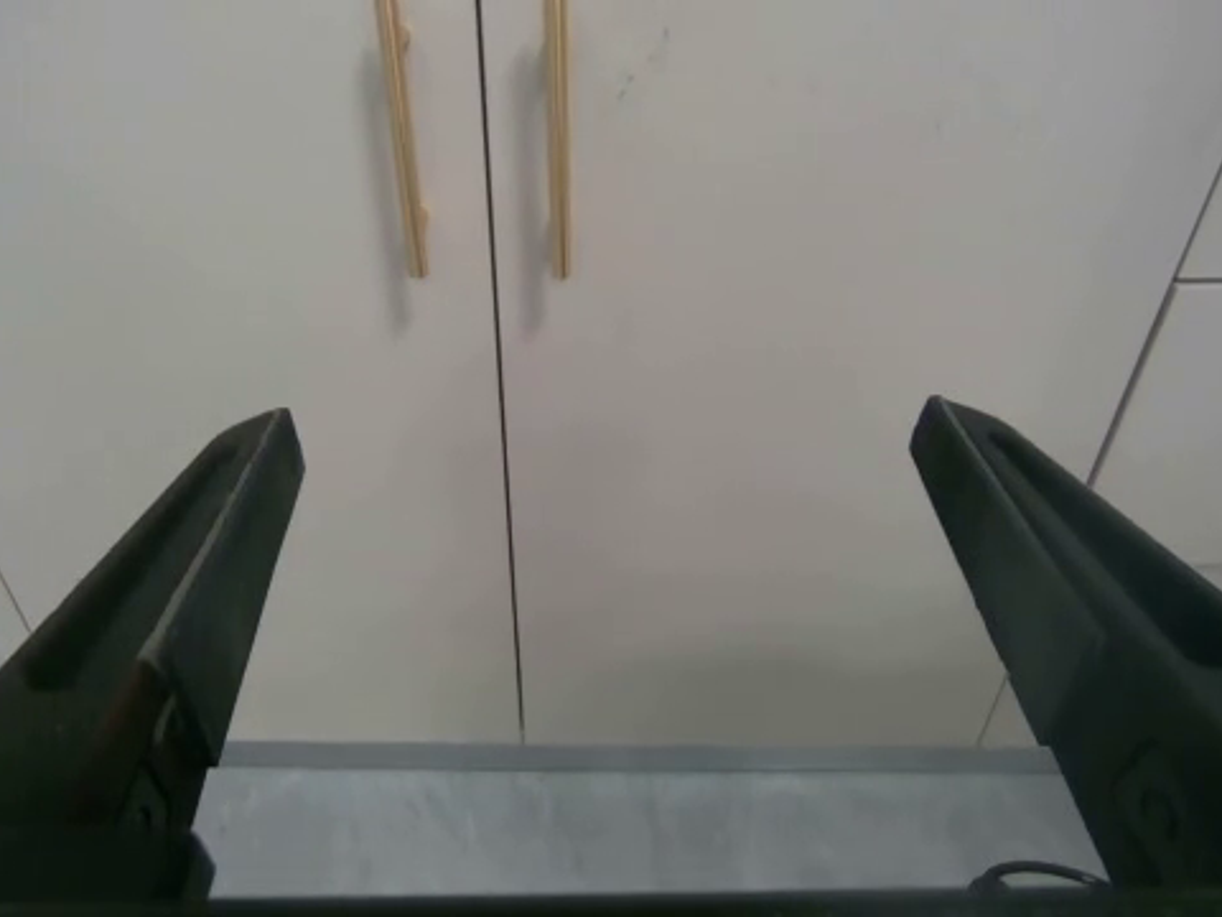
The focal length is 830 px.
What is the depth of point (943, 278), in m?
0.483
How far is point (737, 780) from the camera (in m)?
0.780
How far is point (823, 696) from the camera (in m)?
0.690
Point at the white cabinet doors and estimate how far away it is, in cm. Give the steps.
Location: (757, 383)
Opposite edges: (505, 373), (1129, 373)
Span in pixels = 1129 − 505 = 624 px
True span ≈ 39.8 cm
Depth = focal length × true span / span in pixels = 830 × 39.8 / 624 = 52.9 cm
